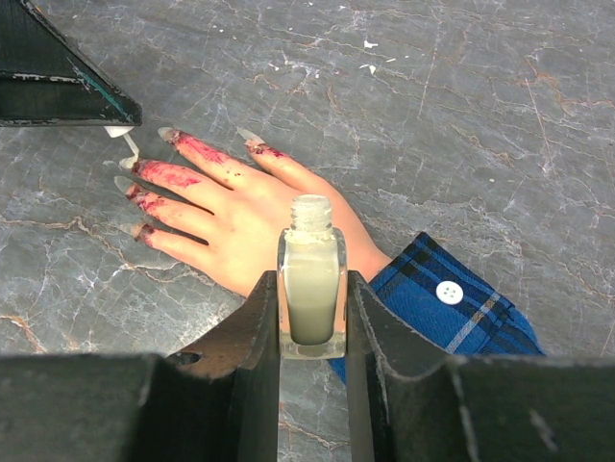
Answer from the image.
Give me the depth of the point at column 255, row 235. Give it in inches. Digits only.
8.7
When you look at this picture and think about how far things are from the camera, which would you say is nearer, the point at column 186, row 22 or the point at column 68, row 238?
point at column 68, row 238
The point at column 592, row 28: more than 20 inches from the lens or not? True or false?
False.
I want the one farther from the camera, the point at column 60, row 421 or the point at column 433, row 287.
point at column 433, row 287
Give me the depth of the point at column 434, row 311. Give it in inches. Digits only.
7.4
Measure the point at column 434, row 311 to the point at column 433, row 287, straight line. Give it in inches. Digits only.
0.5
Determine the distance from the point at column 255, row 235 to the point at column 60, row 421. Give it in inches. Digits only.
7.3
